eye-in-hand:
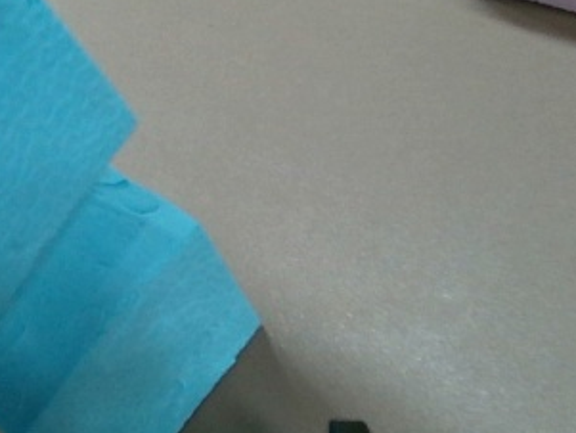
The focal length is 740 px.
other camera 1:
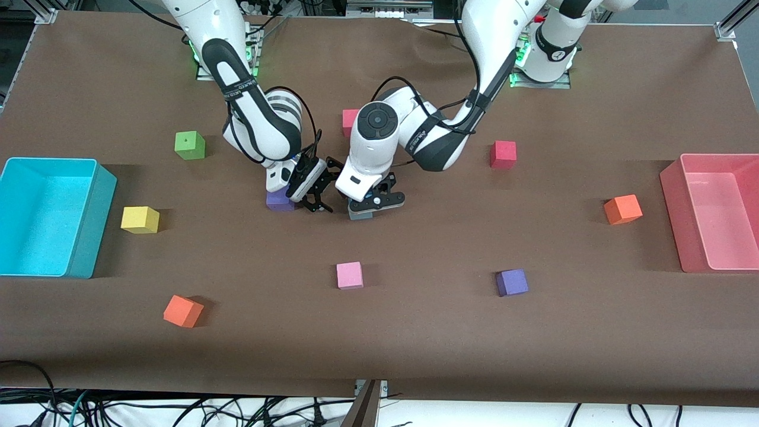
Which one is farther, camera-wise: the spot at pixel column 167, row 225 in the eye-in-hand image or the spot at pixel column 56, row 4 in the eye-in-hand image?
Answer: The spot at pixel column 56, row 4 in the eye-in-hand image.
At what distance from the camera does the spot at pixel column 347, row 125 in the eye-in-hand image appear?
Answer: 24.3 cm.
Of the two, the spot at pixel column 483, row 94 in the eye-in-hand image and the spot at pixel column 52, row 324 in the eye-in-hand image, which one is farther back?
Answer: The spot at pixel column 483, row 94 in the eye-in-hand image.
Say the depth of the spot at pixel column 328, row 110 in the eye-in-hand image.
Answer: 24.7 cm.
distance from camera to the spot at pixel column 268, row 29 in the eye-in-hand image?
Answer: 27.2 cm.
